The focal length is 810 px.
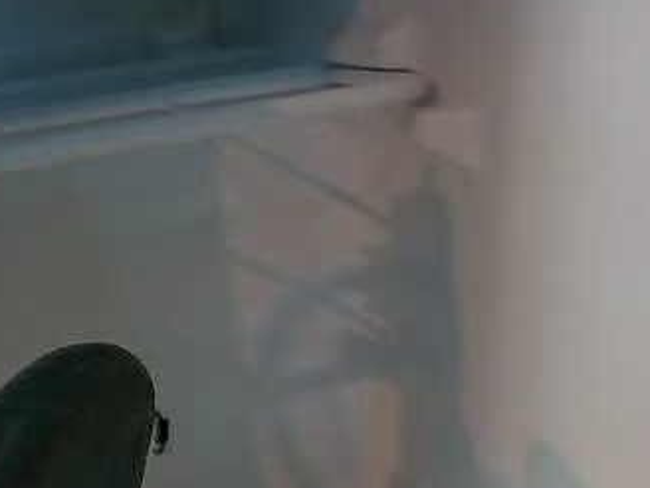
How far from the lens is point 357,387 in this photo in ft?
1.005

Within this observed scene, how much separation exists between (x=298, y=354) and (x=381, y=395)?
1.44 inches

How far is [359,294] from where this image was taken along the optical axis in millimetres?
301

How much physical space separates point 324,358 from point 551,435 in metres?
0.110

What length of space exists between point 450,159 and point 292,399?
11.3 centimetres

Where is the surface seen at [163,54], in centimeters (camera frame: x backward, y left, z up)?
(-38.9, 7.5, 8.8)

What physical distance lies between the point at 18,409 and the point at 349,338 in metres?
0.232

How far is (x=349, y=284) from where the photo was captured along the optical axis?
30.1 centimetres

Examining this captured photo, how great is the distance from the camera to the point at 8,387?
0.270 ft

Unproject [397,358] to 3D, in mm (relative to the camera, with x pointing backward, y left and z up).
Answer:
(-307, -28, -44)

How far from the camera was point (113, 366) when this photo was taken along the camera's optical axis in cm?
9.1

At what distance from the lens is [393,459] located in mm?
312

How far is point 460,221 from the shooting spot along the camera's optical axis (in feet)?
0.820

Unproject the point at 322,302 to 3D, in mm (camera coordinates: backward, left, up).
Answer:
(-301, 1, -22)

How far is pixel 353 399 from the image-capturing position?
1.008 feet

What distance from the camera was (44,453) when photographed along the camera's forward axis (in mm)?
70
